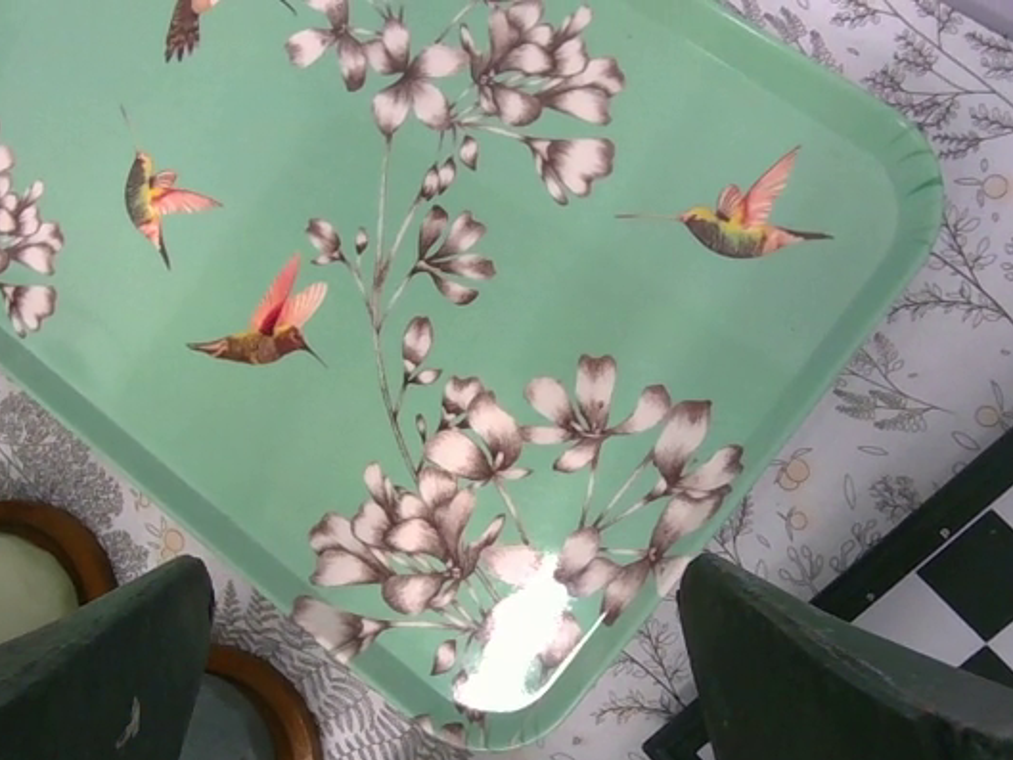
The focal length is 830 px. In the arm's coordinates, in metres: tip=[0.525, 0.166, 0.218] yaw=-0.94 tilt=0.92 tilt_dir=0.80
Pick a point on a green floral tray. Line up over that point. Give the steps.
Green floral tray: at (450, 387)
Spot straight below the gripper: (558, 524)
Error right in the image ≈ -0.047 m
Error up in the image ≈ 0.060 m
Image right, in the arm's axes = (cos(yaw), sin(yaw)) = (cos(-0.94), sin(-0.94)) = (0.590, -0.808)
Image up, in the arm's axes = (-sin(yaw), cos(yaw)) = (0.808, 0.590)
Move = error right × image right + error up × image up = -0.047 × (0.590, -0.808) + 0.060 × (0.808, 0.590) = (0.021, 0.073) m
New position = tip + move = (0.525, 0.166) + (0.021, 0.073) = (0.546, 0.239) m
Distance to move = √(0.021² + 0.073²) = 0.076 m
Lined up already (within 0.02 m)? 0.076 ≥ 0.02, so no
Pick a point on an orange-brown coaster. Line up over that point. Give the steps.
Orange-brown coaster: at (242, 669)
Spot straight below the gripper: (558, 524)
Error right in the image ≈ -0.145 m
Error up in the image ≈ -0.066 m
Image right, in the arm's axes = (cos(yaw), sin(yaw)) = (cos(-0.94), sin(-0.94)) = (0.590, -0.808)
Image up, in the arm's axes = (-sin(yaw), cos(yaw)) = (0.808, 0.590)
Move = error right × image right + error up × image up = -0.145 × (0.590, -0.808) + (-0.066) × (0.808, 0.590) = (-0.139, 0.078) m
New position = tip + move = (0.525, 0.166) + (-0.139, 0.078) = (0.386, 0.244) m
Distance to move = √((-0.139)² + 0.078²) = 0.159 m
Lined up already (within 0.02 m)? 0.159 ≥ 0.02, so no
